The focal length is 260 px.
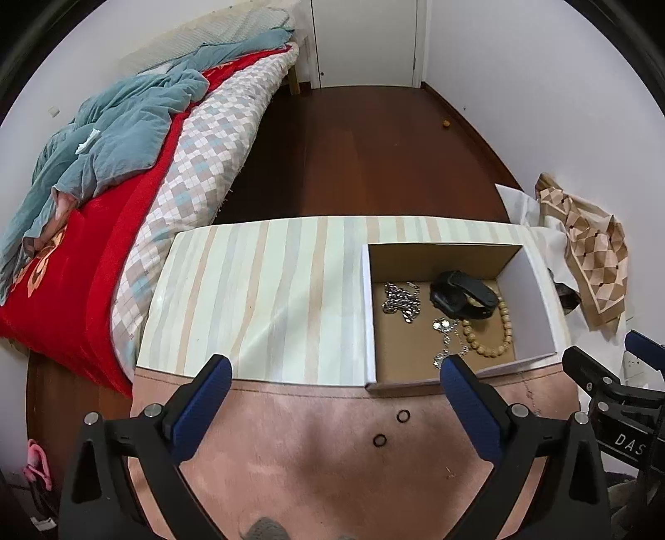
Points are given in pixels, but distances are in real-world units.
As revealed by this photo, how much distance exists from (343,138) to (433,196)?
1.954 ft

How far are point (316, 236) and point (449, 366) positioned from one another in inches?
9.89

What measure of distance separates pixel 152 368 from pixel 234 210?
856mm

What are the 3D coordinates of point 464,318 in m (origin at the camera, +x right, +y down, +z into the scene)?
(0.142, 0.040, 0.251)

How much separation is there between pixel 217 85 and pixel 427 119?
4.170ft

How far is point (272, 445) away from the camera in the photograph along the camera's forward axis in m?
0.205

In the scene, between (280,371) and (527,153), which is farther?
(527,153)

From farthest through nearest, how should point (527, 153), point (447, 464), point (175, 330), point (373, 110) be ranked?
1. point (373, 110)
2. point (527, 153)
3. point (175, 330)
4. point (447, 464)

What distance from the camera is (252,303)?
281 millimetres

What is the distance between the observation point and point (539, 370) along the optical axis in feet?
0.706

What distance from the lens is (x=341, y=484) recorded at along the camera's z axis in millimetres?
184

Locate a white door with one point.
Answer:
[366,42]

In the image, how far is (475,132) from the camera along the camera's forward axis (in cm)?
113.9

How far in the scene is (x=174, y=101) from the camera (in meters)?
0.441

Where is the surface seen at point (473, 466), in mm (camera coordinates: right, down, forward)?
(140, 186, 178)

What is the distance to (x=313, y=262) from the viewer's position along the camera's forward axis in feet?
0.973

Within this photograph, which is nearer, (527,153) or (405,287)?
(405,287)

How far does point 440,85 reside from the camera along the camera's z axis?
135.6 centimetres

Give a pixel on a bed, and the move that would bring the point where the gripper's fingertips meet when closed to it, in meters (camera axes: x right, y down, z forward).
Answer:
(125, 187), offset (-0.416, -0.223, 0.223)
